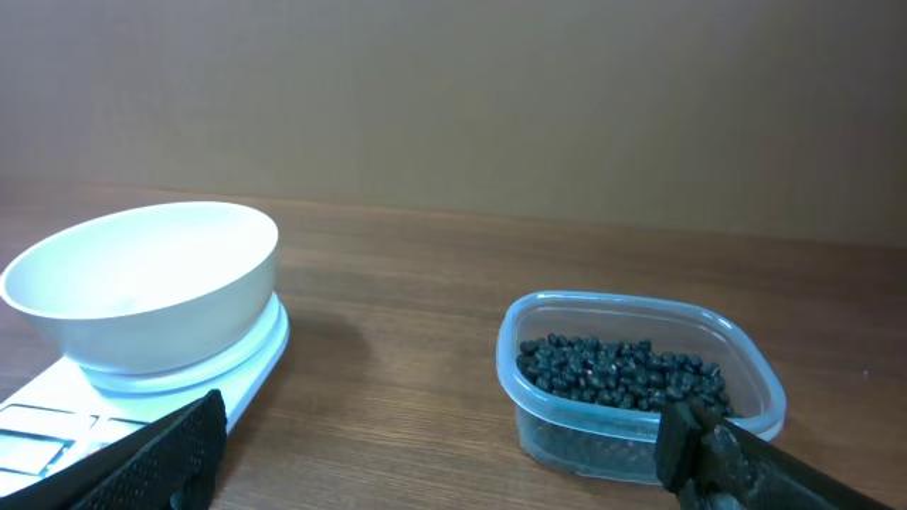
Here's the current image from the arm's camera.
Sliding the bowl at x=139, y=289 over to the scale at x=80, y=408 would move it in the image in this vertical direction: down.
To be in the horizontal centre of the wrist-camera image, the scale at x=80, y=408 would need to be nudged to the right.
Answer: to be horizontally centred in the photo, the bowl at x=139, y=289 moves right.
